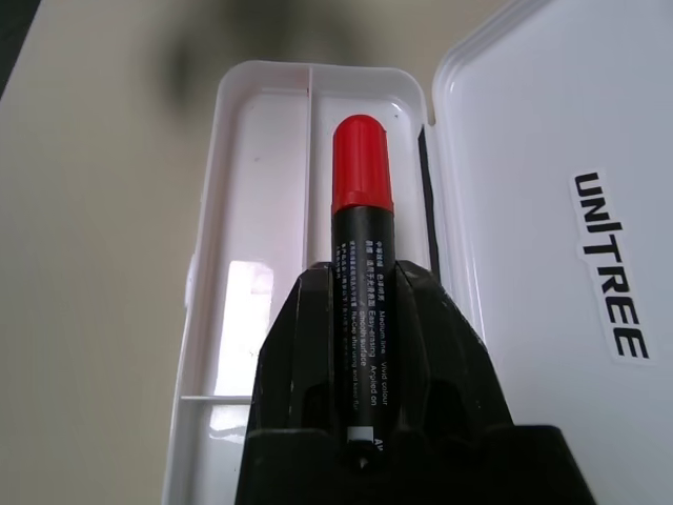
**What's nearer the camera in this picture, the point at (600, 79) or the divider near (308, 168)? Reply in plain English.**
Closer: the point at (600, 79)

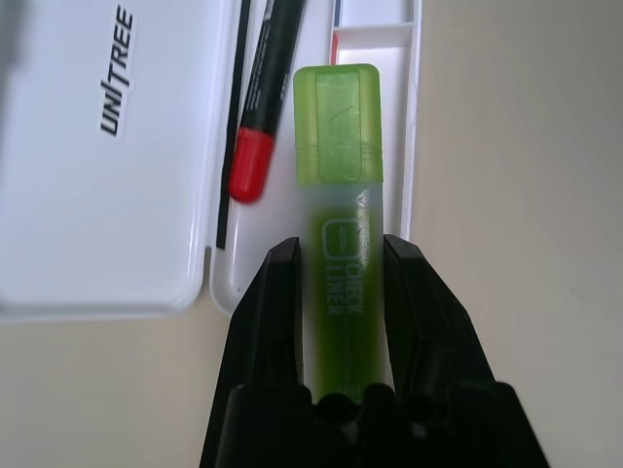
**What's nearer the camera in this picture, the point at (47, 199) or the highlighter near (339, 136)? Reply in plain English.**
Closer: the highlighter near (339, 136)

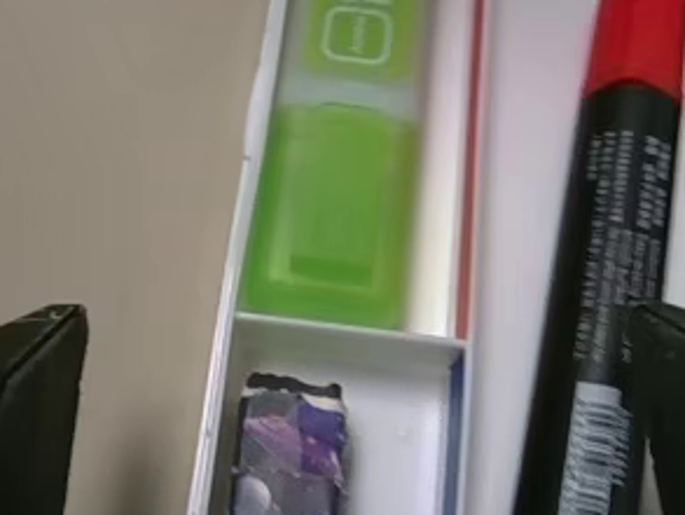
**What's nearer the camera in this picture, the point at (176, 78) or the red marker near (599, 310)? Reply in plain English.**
Closer: the red marker near (599, 310)

